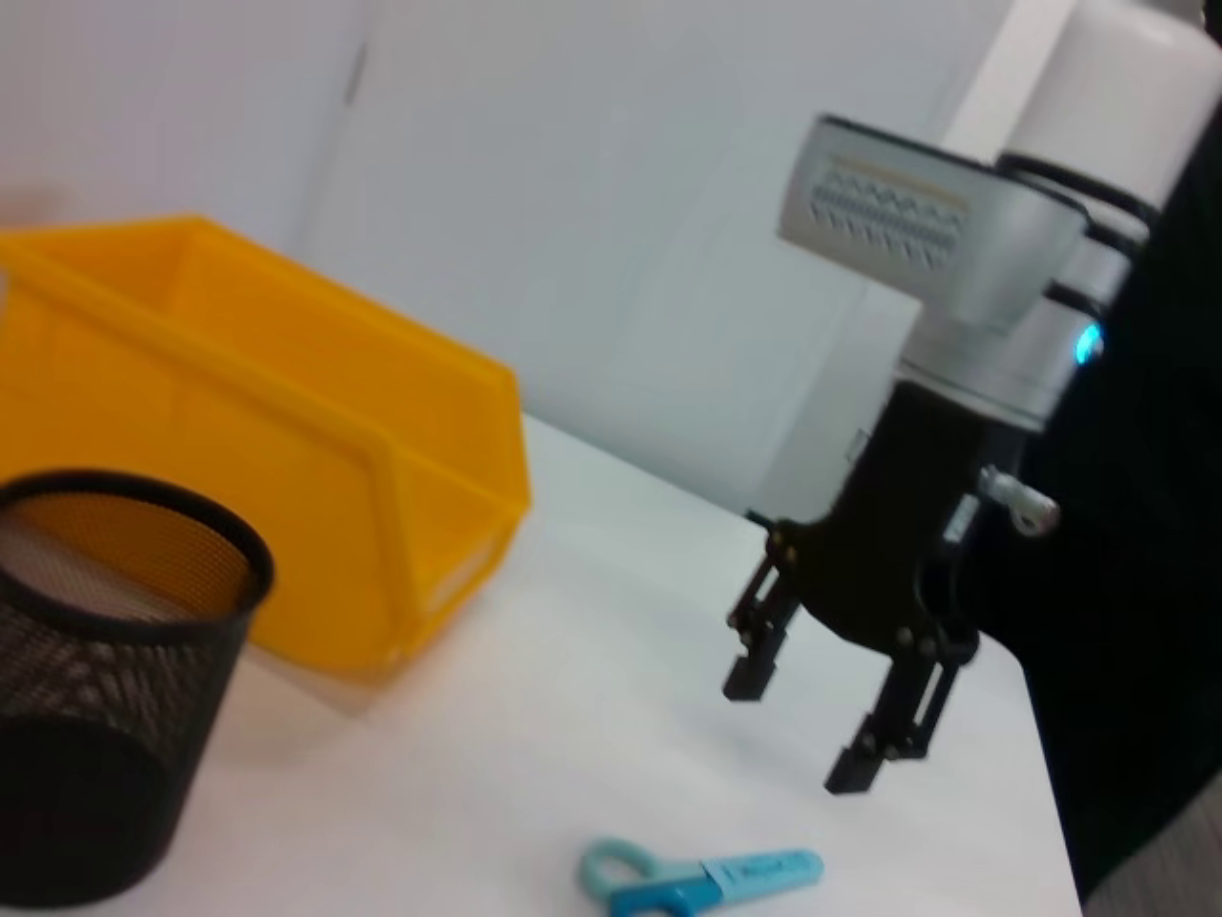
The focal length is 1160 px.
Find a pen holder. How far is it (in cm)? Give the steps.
Location: (134, 581)
Opposite edges: (136, 478), (136, 879)
Span in pixels = 879 - 478 = 401 px
Physical span ≈ 12.2 cm
Depth = focal length * physical span / span in pixels = 1160 * 12.2 / 401 = 35.3 cm
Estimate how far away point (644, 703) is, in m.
0.572
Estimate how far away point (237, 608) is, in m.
0.355
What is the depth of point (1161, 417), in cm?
90.9
